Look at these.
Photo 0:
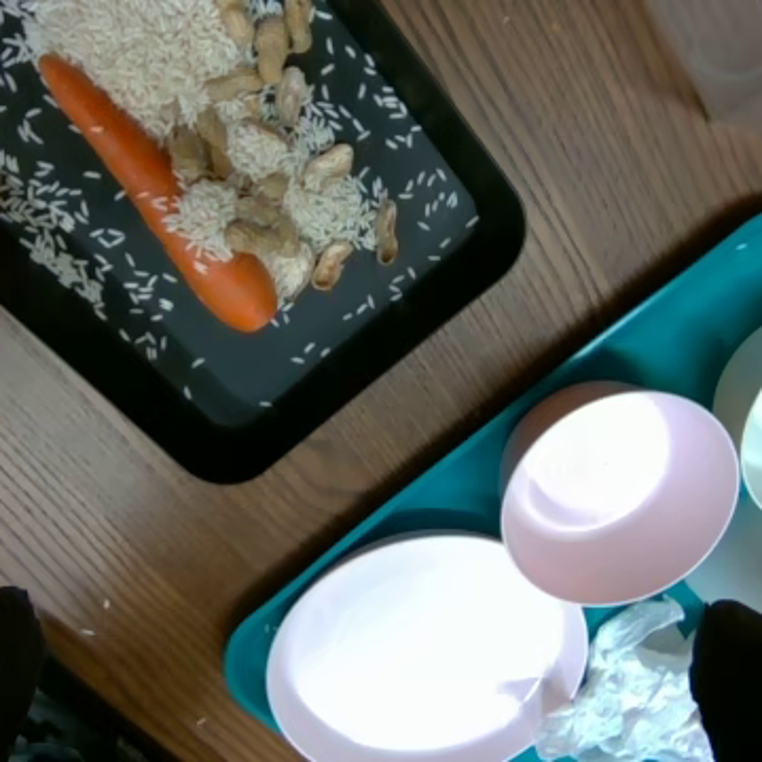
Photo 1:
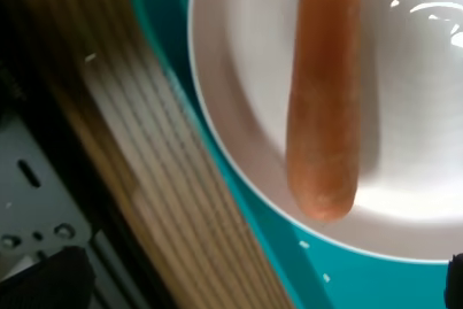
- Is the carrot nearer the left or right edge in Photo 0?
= left
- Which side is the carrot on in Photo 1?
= right
